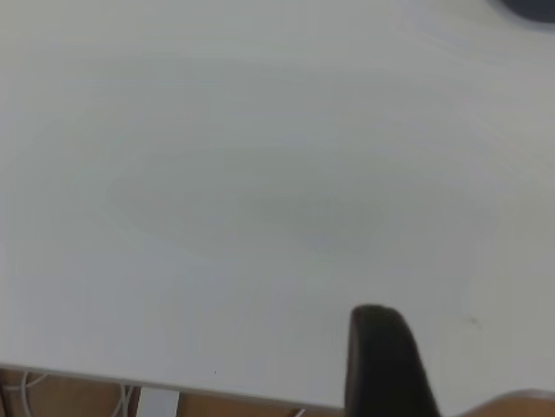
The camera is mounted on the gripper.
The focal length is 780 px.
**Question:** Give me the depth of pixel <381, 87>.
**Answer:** 0.566 m

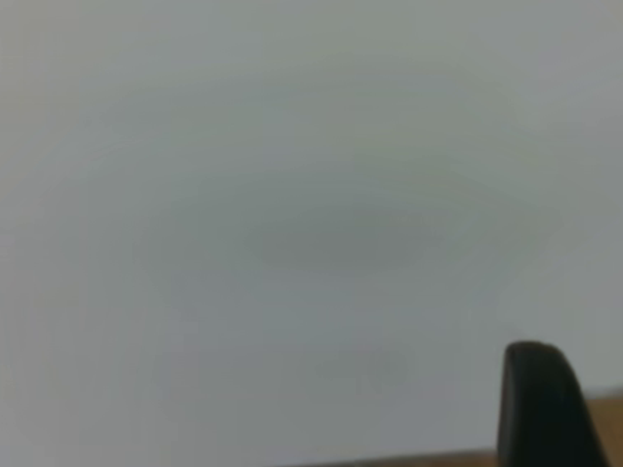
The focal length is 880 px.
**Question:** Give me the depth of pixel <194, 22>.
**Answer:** 0.589 m

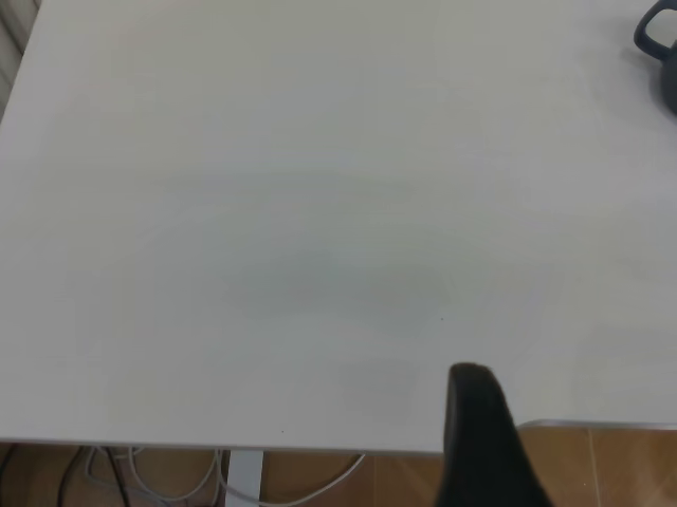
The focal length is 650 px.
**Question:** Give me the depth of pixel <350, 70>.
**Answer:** 0.624 m

